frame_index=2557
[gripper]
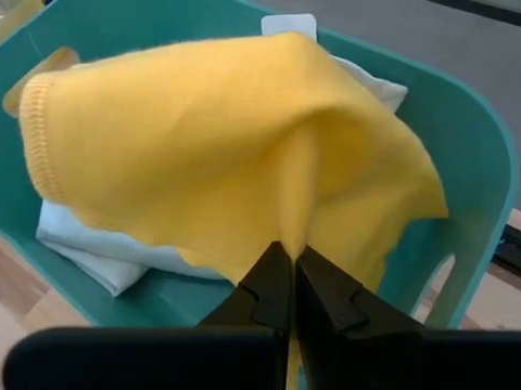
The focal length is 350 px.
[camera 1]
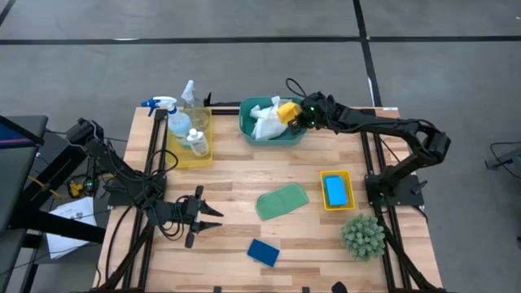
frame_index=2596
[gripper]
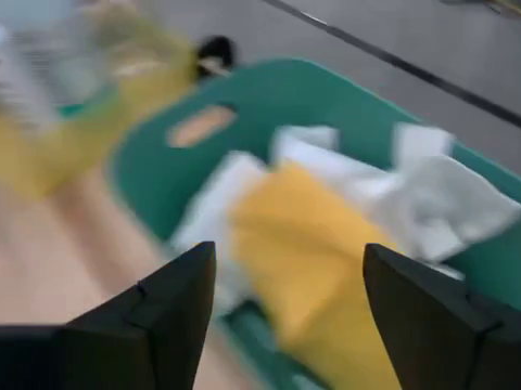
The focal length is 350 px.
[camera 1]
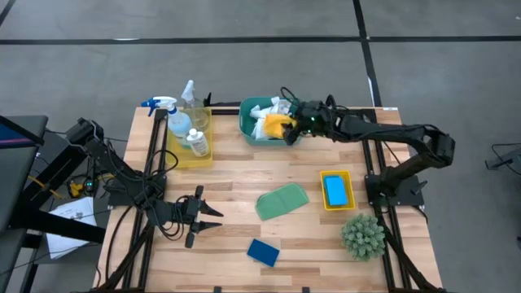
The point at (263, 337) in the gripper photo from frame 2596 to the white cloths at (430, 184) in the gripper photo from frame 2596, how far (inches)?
6.5

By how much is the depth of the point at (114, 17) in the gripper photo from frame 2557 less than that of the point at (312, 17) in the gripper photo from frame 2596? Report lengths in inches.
81.1

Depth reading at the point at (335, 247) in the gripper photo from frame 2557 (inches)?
4.9

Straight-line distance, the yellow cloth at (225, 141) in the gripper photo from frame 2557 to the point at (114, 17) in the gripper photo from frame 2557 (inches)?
7.7

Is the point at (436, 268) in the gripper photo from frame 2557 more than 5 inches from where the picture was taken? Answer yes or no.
yes

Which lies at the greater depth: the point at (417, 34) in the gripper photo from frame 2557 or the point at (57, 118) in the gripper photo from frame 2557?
point at (417, 34) in the gripper photo from frame 2557

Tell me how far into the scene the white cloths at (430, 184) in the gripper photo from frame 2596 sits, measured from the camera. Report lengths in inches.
9.1

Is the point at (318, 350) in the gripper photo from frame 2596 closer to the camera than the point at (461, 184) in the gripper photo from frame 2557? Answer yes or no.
no

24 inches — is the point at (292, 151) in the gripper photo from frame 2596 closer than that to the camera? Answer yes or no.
yes

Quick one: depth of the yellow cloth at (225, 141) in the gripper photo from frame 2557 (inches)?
4.0

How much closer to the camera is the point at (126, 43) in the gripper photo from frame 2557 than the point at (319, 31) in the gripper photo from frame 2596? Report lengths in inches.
76.5

